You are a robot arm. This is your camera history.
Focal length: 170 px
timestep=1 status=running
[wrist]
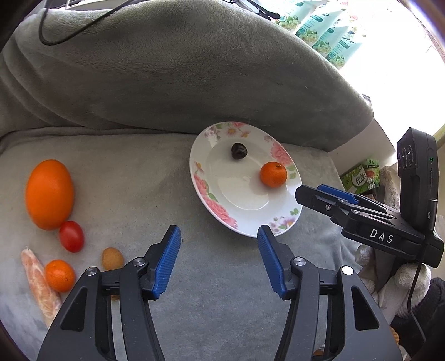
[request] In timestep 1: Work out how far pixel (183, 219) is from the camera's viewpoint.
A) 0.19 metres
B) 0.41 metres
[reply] A)
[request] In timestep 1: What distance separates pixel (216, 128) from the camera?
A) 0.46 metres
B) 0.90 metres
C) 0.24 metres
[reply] C)
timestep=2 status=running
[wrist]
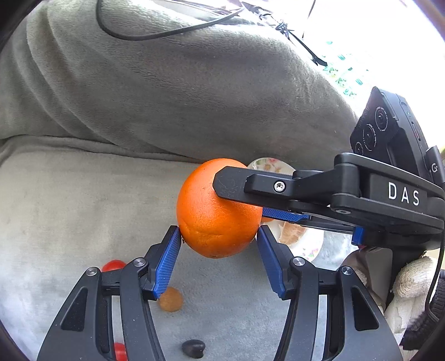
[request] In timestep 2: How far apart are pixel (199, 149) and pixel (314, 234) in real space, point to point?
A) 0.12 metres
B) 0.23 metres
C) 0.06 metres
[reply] B)
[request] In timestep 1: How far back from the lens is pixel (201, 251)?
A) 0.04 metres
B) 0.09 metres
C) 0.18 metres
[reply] C)
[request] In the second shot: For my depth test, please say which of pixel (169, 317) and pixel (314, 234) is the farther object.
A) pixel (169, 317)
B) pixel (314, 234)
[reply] B)
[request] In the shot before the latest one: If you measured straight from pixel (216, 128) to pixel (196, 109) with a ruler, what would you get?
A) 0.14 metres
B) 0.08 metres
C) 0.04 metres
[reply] C)
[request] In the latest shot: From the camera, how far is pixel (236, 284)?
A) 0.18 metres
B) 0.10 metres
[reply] A)
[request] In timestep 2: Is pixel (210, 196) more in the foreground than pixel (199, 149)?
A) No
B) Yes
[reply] B)
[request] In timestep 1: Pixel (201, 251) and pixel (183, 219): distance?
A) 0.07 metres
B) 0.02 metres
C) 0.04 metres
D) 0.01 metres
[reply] C)
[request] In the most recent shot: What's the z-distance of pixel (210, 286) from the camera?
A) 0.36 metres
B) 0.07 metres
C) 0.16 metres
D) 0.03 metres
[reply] C)
